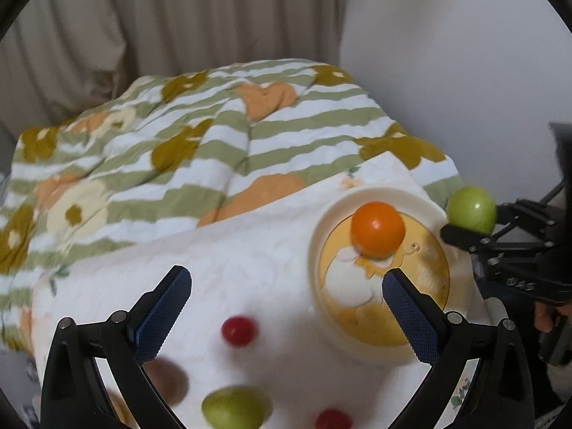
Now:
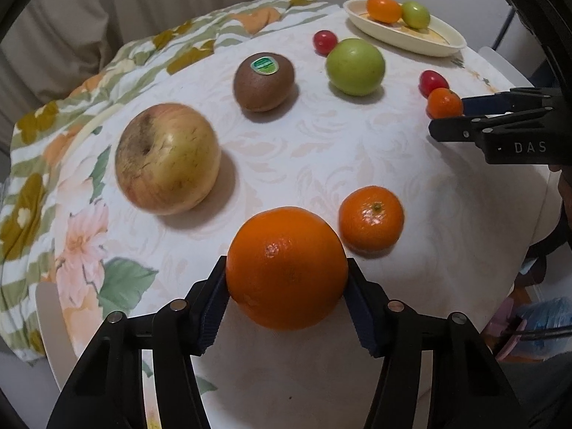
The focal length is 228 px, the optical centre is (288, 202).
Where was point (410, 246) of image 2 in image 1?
out of view
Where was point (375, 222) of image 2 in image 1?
out of view
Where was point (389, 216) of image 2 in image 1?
out of view
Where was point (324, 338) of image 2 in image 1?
out of view
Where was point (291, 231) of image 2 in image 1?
out of view
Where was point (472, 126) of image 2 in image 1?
moved
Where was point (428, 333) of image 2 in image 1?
on the gripper
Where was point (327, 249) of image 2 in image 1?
out of view
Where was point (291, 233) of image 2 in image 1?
out of view
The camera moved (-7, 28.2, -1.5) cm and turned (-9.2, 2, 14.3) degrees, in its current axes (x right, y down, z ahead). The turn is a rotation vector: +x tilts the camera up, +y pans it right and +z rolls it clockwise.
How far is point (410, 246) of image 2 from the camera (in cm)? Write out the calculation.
Same point in image 1: out of view, so can't triangulate
Depth by eye ~ 12.5 cm
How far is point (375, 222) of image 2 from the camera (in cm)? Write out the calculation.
Same point in image 1: out of view, so can't triangulate
Depth by eye ~ 10.5 cm
